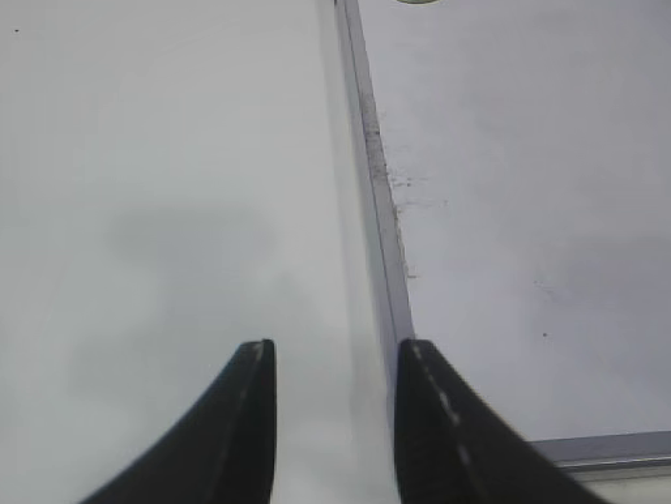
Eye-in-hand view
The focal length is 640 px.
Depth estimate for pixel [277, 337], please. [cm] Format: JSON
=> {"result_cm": 34.0}
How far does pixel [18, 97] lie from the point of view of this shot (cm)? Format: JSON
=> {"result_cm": 45.8}
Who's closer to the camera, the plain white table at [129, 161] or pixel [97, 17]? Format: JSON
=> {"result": "plain white table at [129, 161]"}
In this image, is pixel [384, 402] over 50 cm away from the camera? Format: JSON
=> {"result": false}
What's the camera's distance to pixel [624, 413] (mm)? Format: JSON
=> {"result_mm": 312}
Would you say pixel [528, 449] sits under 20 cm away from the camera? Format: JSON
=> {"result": true}
